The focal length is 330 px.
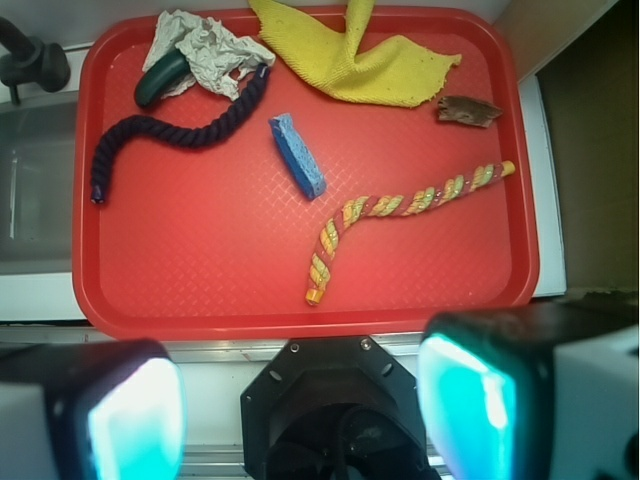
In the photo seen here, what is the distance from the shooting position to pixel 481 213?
0.990 ft

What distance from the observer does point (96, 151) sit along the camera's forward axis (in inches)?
11.33

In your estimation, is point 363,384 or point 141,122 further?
point 141,122

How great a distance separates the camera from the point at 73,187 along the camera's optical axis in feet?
0.94

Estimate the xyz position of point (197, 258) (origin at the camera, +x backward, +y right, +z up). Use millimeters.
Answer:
(-295, -95, -12)

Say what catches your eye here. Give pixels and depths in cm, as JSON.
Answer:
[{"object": "tray", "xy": [201, 281], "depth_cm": 29.3}]

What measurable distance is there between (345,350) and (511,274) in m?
0.17

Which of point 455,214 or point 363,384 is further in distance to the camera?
point 455,214

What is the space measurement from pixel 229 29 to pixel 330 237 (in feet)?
0.73

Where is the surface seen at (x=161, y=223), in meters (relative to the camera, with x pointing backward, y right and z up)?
(-0.297, -0.129, 0.019)

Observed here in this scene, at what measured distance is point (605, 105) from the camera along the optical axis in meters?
0.24

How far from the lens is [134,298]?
11.46 inches

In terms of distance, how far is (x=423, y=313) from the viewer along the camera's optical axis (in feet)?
0.94

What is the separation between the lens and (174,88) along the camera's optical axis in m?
0.30

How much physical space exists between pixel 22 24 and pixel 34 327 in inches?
11.53

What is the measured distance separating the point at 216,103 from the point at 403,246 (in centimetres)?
21.9

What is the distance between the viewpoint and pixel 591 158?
267 mm

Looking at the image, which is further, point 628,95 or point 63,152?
point 63,152
